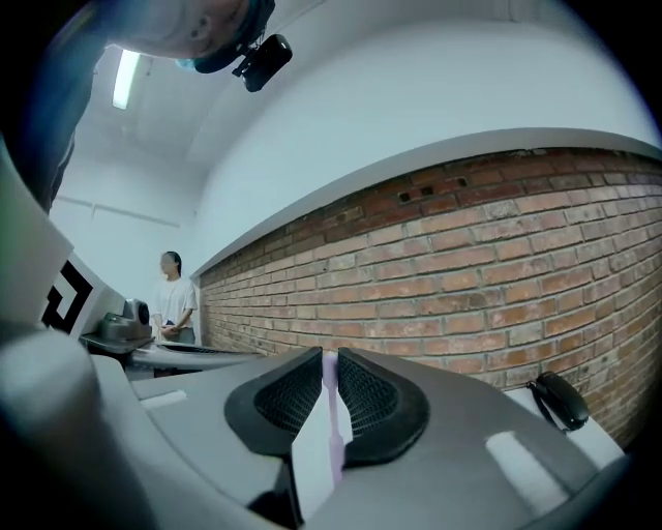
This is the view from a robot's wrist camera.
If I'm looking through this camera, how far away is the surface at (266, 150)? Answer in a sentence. It's roughly 29.6 in from the lens.
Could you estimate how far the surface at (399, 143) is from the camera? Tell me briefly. Approximately 13.1 in.
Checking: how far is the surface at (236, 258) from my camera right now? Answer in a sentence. The surface at (236, 258) sits about 40.6 in away.
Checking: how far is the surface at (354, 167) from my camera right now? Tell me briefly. Estimated at 15.9 in.
